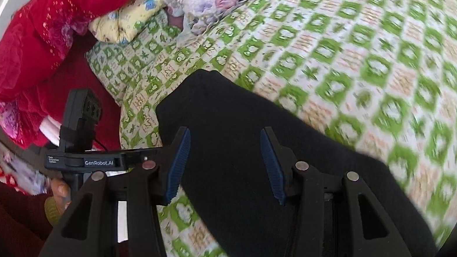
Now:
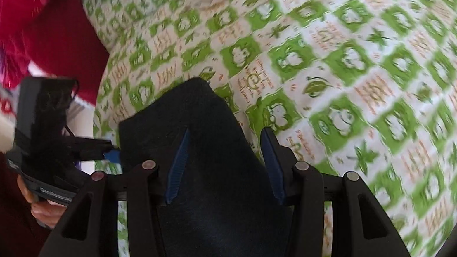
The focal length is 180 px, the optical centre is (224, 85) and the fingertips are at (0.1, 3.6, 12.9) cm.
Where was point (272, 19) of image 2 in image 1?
[235, 34]
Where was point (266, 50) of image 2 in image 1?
[236, 49]
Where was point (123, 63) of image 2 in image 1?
[141, 94]
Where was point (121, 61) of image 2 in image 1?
[139, 93]
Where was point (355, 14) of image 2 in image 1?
[282, 12]
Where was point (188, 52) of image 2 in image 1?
[190, 69]
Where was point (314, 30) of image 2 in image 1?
[260, 30]
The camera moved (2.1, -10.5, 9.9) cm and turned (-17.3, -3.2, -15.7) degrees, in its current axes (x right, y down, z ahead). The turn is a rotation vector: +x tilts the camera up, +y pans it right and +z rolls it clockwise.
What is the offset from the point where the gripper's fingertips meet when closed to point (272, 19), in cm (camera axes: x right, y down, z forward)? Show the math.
Same point in image 1: (235, 34)
Lens distortion: too large to triangulate
Estimated depth ≈ 19.8 cm
Right of the camera ≈ 5.6 cm
Down from the camera ≈ -7.8 cm
Offset = (right, down, depth) - fingertips = (5.6, -7.8, 19.8) - (0.1, 3.6, 12.9) = (5.5, -11.4, 6.9) cm
Would the fingertips close on that exact spot? no
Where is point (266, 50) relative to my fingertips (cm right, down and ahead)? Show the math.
Same point in image 1: (236, 49)
Lens distortion: small
Without the rotation = (236, 49) rotated by (17.3, 3.2, 15.7) degrees = (267, -6)
Parallax in y = -6 - 50 = -56 px
Pixels from centre = -6 - 85 = -91 px
Depth = (focal length * move down - pixels from centre * move ahead) / parallax = (180 * (-10.5) - (-91) * 9.9) / (-56) = (-1890 - (-900.9)) / (-56) = -989.1 / (-56) = 17.7 cm
Right of the camera ≈ 4.3 cm
Down from the camera ≈ -3.5 cm
Offset = (right, down, depth) - fingertips = (4.3, -3.5, 17.7) - (0.1, 3.6, 12.9) = (4.2, -7.1, 4.8) cm
Would the fingertips close on that exact spot? no
